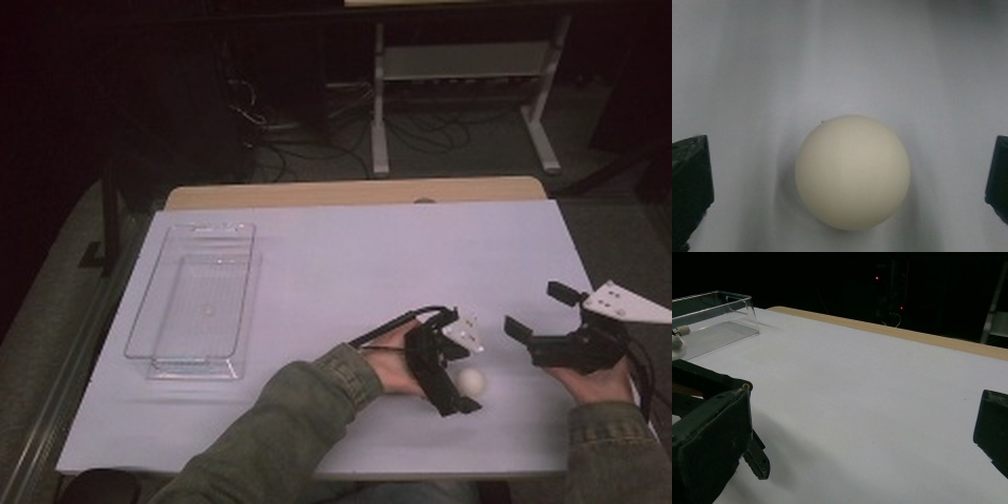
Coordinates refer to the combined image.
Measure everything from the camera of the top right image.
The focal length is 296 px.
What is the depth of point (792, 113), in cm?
13.7
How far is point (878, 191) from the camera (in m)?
0.092
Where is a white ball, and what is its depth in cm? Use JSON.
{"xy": [852, 172], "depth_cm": 9.1}
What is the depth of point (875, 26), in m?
0.161
